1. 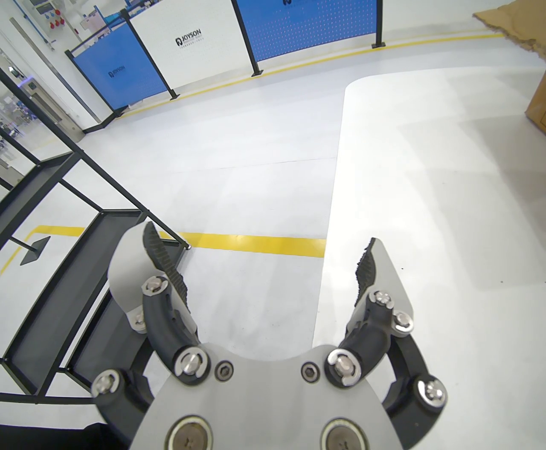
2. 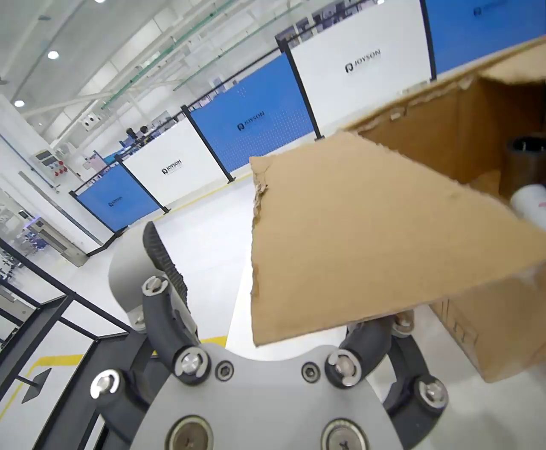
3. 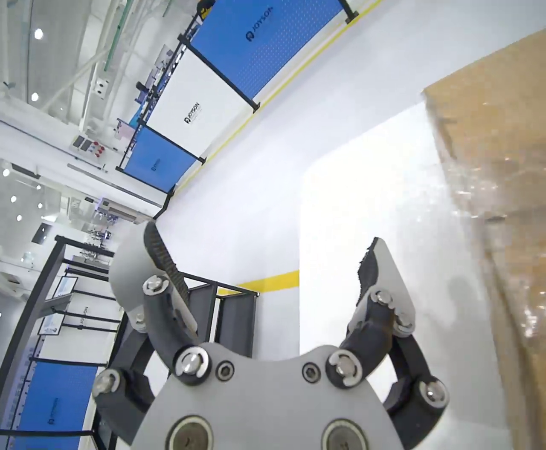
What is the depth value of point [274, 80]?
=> about 8.5 feet
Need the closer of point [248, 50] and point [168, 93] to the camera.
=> point [248, 50]
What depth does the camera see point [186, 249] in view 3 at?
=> about 8.5 feet
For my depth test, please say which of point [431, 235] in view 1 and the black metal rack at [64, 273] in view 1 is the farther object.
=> the black metal rack at [64, 273] in view 1
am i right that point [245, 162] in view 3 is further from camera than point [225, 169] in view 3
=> no
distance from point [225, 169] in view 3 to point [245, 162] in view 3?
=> about 1.6 feet
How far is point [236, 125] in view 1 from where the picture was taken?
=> about 6.1 feet
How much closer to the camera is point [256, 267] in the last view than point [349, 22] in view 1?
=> 1.5 feet
